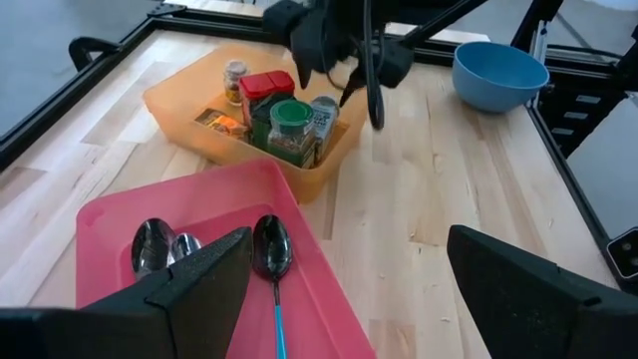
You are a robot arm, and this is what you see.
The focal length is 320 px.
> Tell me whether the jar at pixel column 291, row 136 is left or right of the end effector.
Left
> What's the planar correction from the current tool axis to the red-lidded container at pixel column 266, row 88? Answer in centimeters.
8.0 cm left and 2.8 cm up
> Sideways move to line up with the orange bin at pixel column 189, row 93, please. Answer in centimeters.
19.9 cm left
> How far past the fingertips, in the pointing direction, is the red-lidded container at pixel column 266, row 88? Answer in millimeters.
320 mm
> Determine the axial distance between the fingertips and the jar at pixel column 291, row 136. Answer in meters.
0.236 m
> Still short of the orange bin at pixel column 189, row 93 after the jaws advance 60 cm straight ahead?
Nope
